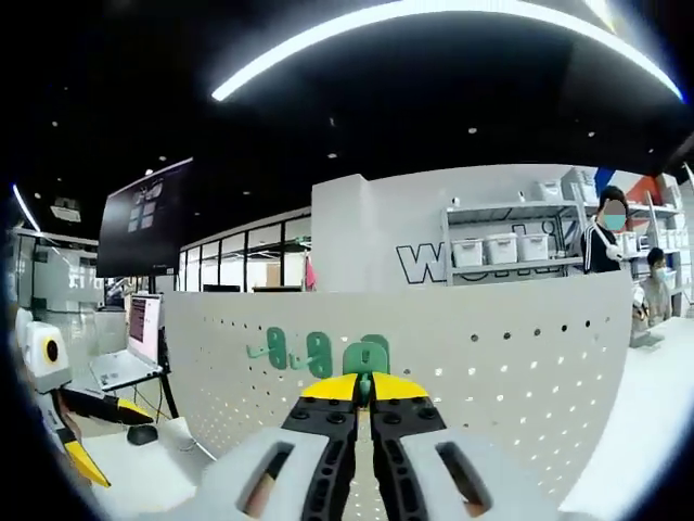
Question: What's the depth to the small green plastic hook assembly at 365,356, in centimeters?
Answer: Maybe 12.6 cm.

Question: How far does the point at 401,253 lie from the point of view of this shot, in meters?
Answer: Maybe 2.691 m.

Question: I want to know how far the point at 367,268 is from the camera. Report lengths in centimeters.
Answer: Depth: 275.0 cm.

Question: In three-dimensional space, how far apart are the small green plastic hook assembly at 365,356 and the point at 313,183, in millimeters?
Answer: Around 3486 mm.

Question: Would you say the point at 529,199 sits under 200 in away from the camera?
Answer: yes

